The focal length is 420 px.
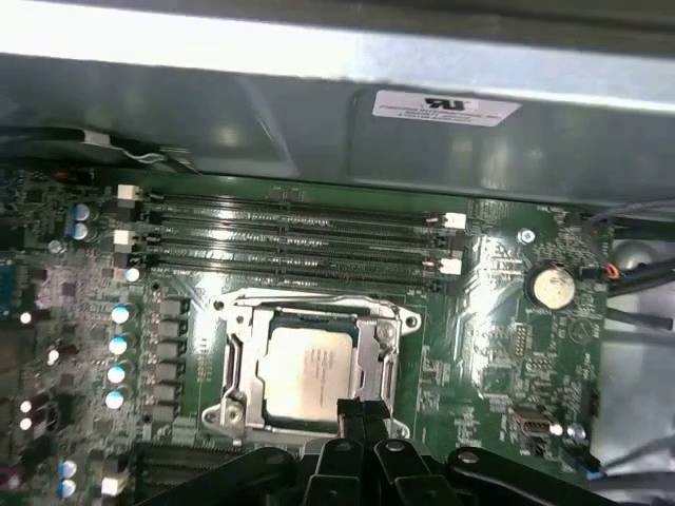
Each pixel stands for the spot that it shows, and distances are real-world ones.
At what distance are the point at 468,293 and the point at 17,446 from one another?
236 millimetres

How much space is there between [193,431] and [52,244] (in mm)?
116

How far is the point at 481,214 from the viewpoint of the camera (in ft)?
0.674

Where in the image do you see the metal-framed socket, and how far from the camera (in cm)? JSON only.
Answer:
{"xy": [239, 364], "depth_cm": 20.2}

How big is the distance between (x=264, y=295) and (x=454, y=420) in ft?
0.372

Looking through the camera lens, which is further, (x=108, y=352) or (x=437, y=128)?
(x=108, y=352)

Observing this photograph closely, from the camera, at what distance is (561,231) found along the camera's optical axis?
20.6 cm

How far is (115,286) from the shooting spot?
207 mm

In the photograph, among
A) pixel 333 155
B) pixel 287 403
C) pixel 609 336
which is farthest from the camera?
pixel 609 336

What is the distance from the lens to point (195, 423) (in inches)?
8.19

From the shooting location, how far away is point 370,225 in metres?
0.203

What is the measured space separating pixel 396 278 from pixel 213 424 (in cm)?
11.6

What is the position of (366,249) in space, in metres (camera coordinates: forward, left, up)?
(0.204, -0.014, 0.004)

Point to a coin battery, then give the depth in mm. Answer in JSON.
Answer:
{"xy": [548, 283], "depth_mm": 201}

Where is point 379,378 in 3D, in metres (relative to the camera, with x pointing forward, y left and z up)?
(0.201, -0.020, -0.058)

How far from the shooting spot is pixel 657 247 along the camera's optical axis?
221 millimetres

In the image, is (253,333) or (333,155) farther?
(253,333)

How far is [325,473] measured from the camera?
0.097 meters

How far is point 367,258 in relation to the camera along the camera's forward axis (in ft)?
0.668

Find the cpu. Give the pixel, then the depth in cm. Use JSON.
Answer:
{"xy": [308, 371], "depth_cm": 19.9}

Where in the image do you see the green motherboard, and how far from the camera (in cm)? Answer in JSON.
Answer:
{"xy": [496, 317], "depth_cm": 20.7}
